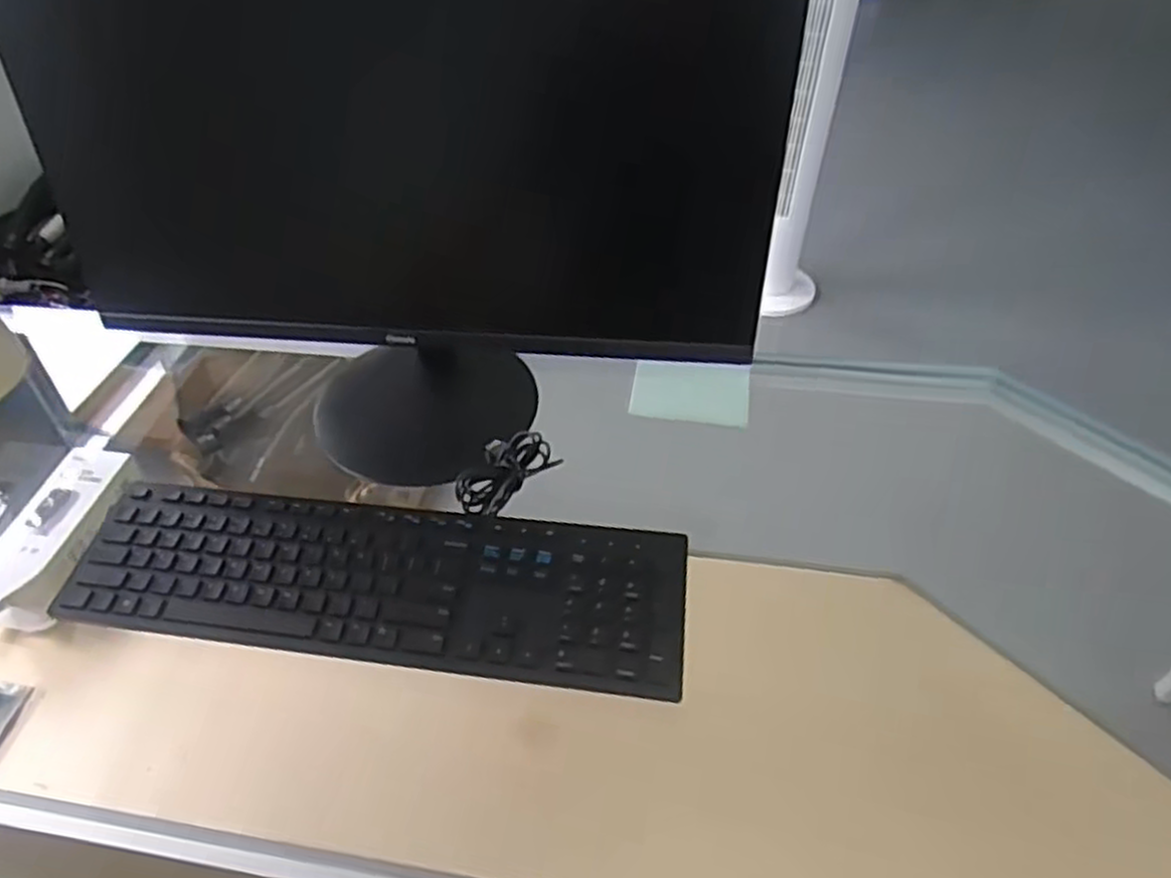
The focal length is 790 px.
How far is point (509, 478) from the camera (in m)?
0.61
